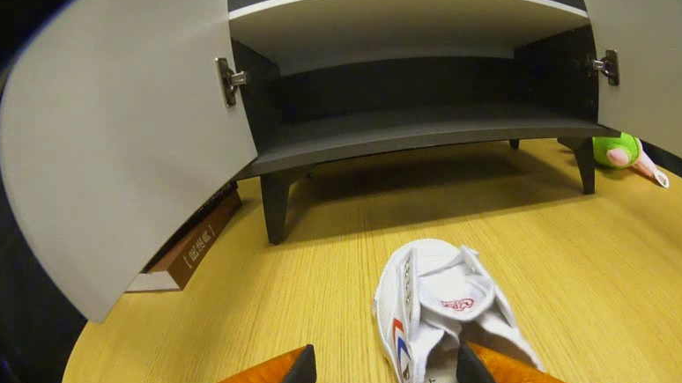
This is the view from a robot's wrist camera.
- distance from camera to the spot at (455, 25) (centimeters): 30.4
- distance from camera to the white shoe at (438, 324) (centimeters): 12.8
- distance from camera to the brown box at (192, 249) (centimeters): 34.8
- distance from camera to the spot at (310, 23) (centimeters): 27.7
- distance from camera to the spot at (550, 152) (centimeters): 46.7
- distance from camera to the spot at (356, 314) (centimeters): 21.8
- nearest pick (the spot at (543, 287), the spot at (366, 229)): spot at (543, 287)
